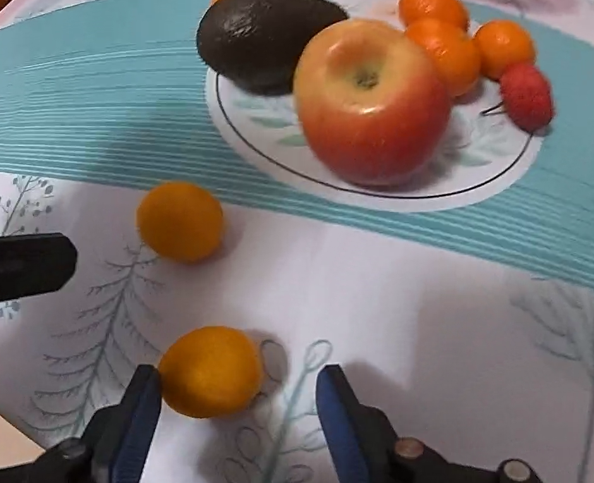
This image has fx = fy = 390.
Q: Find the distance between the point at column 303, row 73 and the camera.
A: The point at column 303, row 73 has a depth from the camera of 14.4 centimetres.
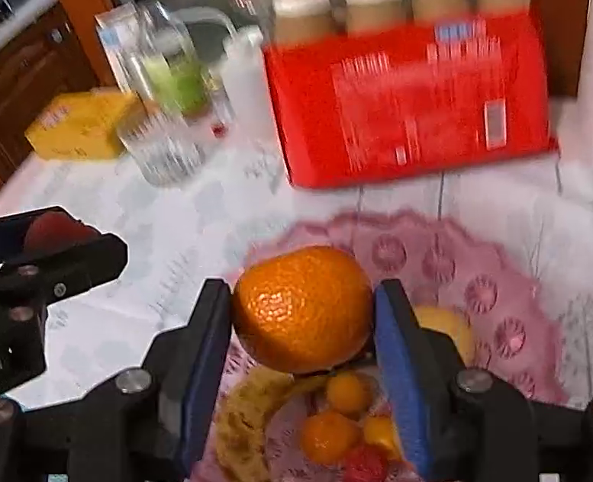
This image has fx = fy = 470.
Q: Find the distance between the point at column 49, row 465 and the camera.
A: The point at column 49, row 465 has a depth from the camera of 7.1 centimetres.
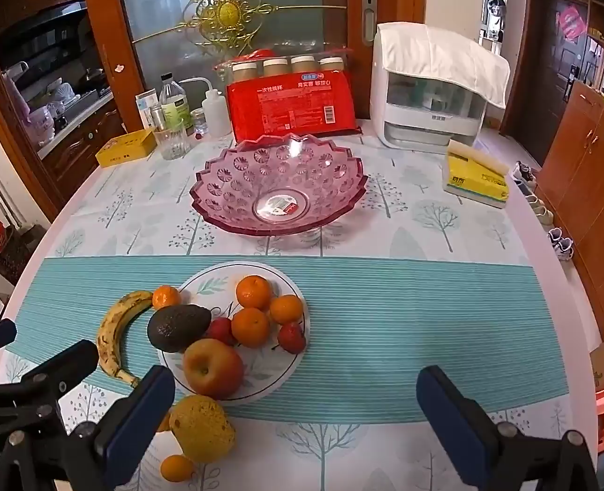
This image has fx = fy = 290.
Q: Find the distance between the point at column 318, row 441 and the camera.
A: The point at column 318, row 441 has a depth from the camera of 24.9 centimetres.
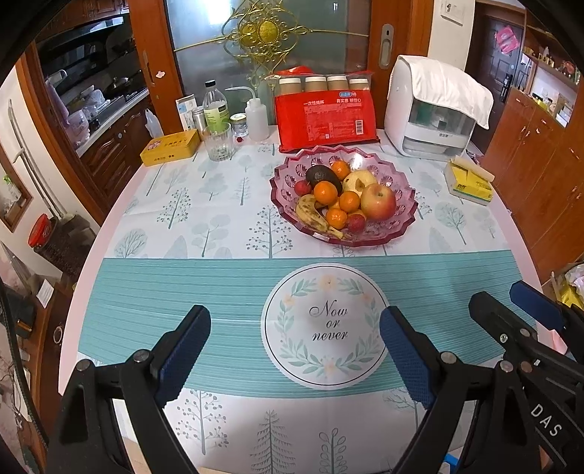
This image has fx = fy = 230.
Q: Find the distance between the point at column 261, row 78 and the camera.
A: The point at column 261, row 78 has a depth from the camera of 61.4 centimetres.
